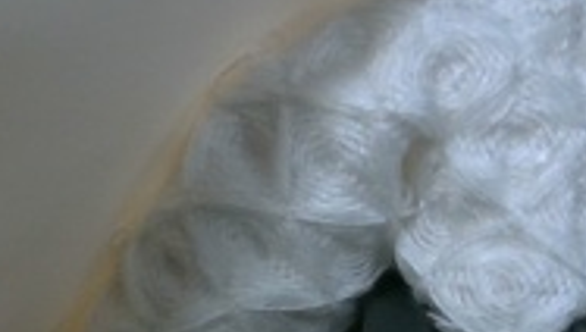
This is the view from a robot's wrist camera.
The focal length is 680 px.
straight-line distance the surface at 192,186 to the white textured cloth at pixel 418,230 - 1.2 inches
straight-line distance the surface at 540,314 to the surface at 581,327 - 0.2 inches
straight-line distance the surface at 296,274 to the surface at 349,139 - 0.7 inches
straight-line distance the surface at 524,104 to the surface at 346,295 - 1.3 inches
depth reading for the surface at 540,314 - 3.0 inches
